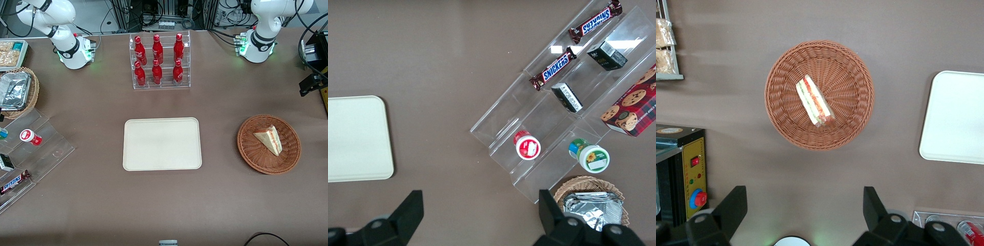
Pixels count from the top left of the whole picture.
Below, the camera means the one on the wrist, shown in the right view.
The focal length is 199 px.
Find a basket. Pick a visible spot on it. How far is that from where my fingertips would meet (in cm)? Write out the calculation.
Where the fingertips would meet: pixel (806, 189), depth ≈ 16.3 cm
Basket: pixel (853, 120), depth ≈ 57.0 cm
Forward = object depth − fingertip depth = 57.0 − 16.3 = 40.7 cm
Right of the fingertips ≈ 10.4 cm
Down from the fingertips ≈ -6.7 cm
Distance = √(forward² + right² + down²) = √(40.7² + 10.4² + (-6.7)²) = 42.5 cm
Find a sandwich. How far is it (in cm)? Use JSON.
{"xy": [815, 101], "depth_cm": 49.1}
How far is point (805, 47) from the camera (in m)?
0.507
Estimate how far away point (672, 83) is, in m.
0.593
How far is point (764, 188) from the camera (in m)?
0.659
